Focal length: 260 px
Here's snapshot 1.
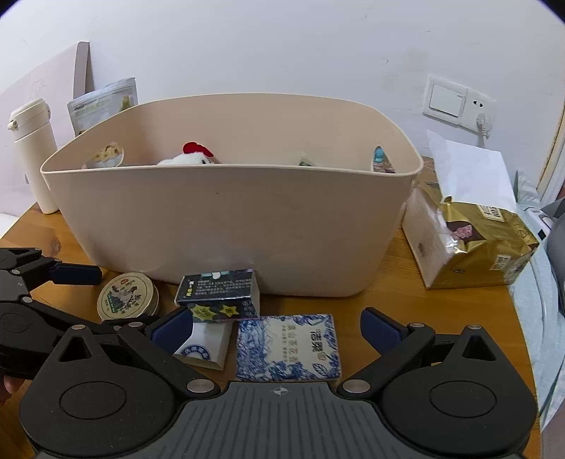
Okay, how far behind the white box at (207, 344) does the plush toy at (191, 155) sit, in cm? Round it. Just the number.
12
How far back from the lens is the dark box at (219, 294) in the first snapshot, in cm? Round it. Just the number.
16
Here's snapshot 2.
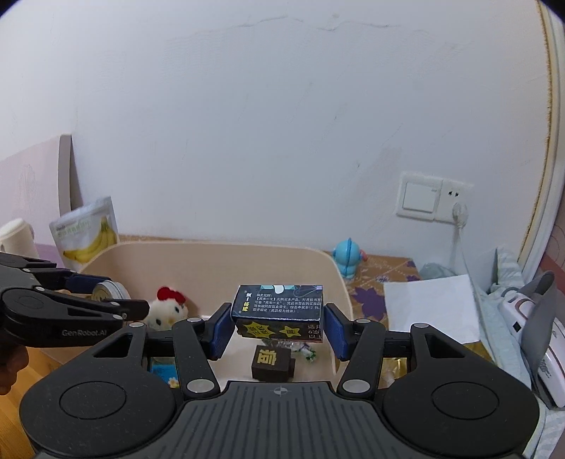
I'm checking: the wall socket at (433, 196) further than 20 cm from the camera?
yes
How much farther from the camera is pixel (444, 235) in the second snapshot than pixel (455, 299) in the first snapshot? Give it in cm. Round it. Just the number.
28
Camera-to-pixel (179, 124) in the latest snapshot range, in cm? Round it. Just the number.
45
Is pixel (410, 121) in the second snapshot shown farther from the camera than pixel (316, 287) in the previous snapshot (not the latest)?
yes
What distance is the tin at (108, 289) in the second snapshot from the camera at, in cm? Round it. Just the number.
20
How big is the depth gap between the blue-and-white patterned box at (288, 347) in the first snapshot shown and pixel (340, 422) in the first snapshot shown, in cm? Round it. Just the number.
11
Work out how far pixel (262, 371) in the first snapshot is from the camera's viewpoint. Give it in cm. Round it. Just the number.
14
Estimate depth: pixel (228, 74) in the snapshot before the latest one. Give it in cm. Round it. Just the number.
43
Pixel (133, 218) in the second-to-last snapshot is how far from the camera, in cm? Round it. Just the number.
15
